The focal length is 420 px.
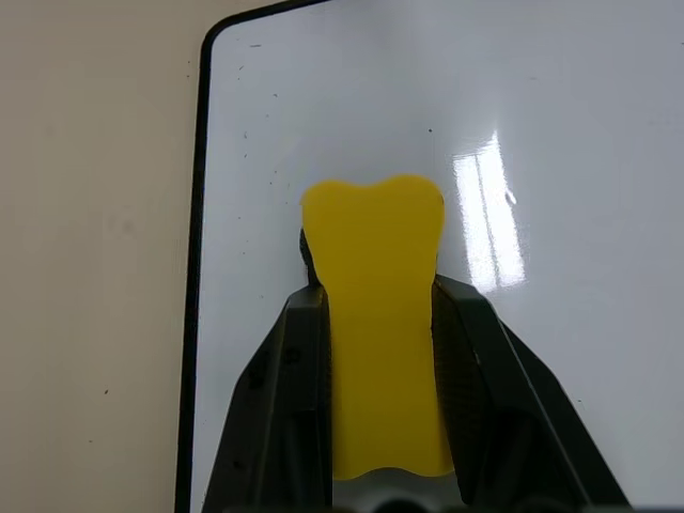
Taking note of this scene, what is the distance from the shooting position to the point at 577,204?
11.2 centimetres

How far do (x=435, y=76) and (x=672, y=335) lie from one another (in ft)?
0.31

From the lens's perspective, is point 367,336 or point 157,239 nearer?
point 367,336

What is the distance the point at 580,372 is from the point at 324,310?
0.07m

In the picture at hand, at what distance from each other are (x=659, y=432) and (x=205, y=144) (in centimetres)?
14.7

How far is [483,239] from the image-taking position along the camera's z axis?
11.5cm

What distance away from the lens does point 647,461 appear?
0.305 feet

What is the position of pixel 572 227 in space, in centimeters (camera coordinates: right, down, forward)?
(6.2, -0.8, 11.0)

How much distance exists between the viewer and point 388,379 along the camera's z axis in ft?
0.27

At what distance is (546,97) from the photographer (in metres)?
0.12

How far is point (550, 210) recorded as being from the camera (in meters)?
0.11

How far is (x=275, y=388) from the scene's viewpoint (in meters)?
0.07

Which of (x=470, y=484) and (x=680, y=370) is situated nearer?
(x=470, y=484)

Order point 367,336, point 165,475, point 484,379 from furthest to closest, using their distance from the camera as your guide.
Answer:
point 165,475, point 367,336, point 484,379

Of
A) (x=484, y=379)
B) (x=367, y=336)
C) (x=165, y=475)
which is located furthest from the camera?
(x=165, y=475)

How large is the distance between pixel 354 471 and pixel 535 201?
83mm

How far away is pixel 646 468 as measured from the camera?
9.3cm

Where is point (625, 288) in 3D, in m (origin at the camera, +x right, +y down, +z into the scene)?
(0.072, 0.008, 0.103)

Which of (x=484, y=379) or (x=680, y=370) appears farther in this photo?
(x=680, y=370)

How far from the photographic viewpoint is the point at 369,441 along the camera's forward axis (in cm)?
8.1

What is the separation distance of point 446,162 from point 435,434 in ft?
0.25

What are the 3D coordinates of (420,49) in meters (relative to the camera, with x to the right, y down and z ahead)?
(0.027, -0.067, 0.135)

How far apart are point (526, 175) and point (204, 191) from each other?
0.10m
